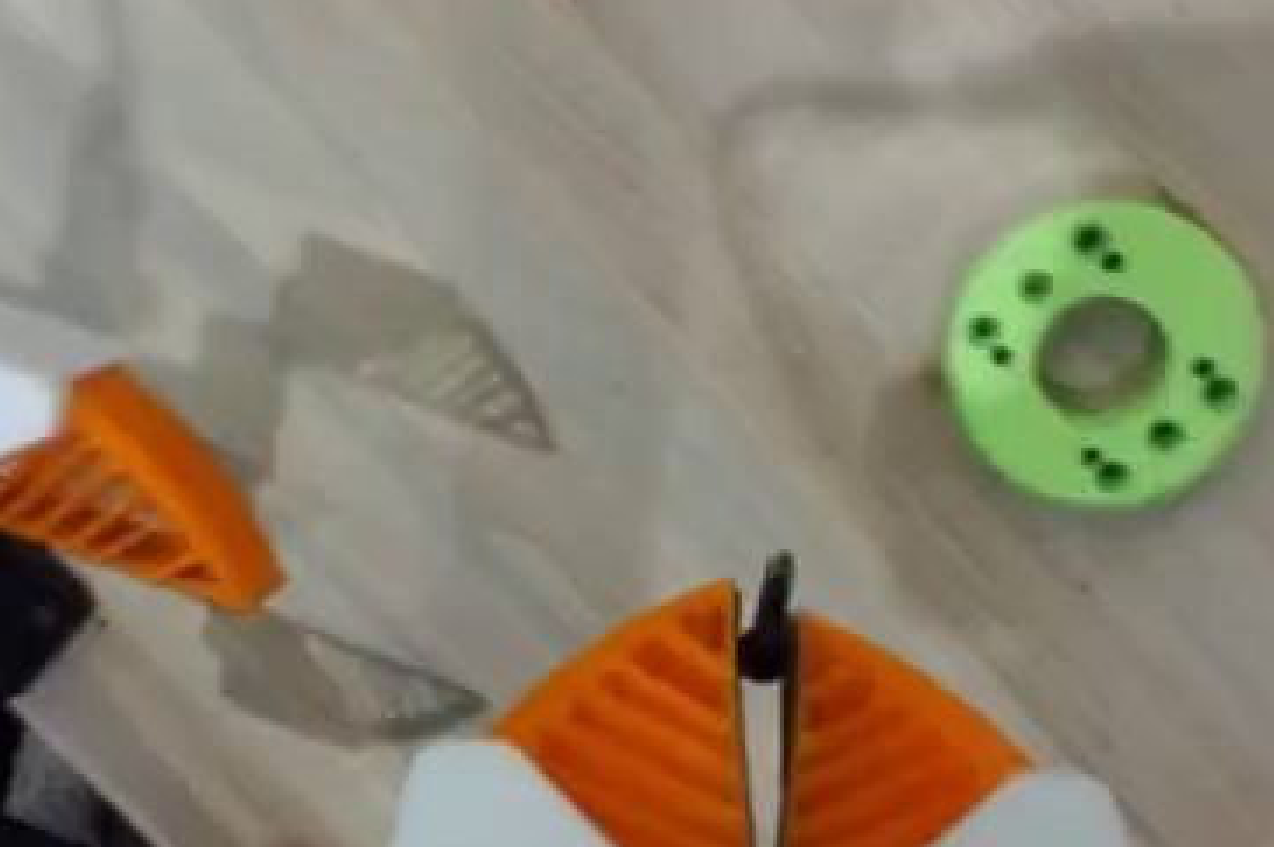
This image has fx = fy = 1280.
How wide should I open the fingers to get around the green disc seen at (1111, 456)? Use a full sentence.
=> The real-world width of the green disc seen at (1111, 456) is close to 8.8 centimeters.
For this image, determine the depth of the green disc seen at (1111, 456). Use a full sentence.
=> The camera depth at the green disc seen at (1111, 456) is 38.0 centimeters.
